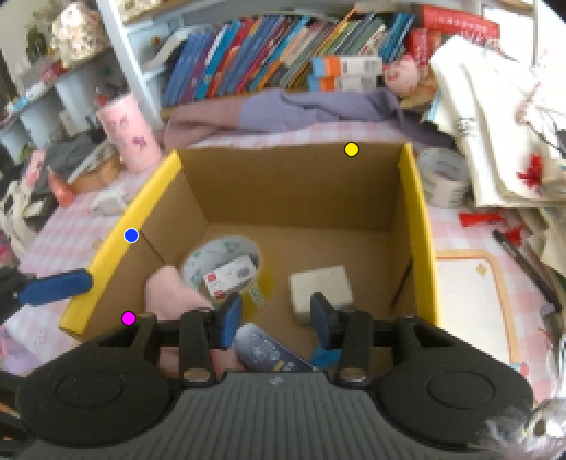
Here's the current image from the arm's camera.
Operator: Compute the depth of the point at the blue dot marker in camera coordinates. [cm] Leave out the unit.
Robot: 20.8
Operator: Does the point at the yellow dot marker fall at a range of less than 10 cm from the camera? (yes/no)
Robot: No.
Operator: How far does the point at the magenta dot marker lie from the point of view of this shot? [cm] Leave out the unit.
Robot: 20.5
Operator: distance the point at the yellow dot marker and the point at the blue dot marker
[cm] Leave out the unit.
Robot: 20.6
